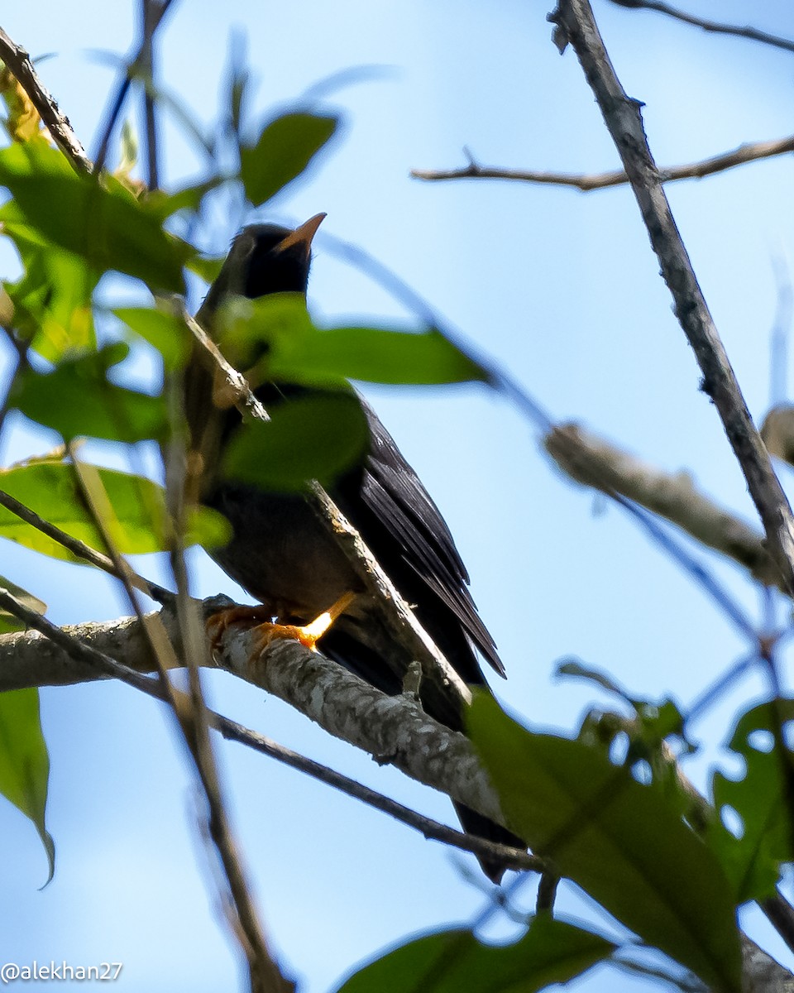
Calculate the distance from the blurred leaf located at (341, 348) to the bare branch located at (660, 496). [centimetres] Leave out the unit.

13.7

